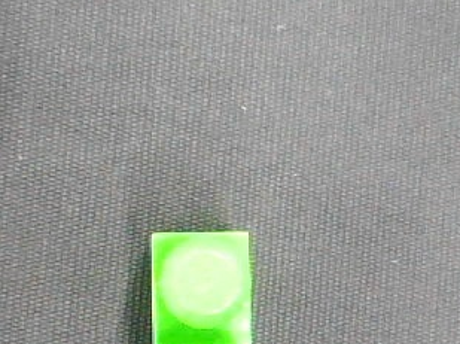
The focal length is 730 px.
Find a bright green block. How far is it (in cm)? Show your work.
Position in the image: (201, 267)
Endpoints: (154, 335), (251, 333)
Size in pixels = sqrt((251 - 154)^2 + (335 - 333)^2) = 97 px
Real size ≈ 2.8 cm
Depth = focal length * real size / size in pixels = 730 * 2.8 / 97 = 21.1 cm
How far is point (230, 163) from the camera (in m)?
0.253
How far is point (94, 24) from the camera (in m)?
0.254
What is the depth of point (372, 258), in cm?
25.5
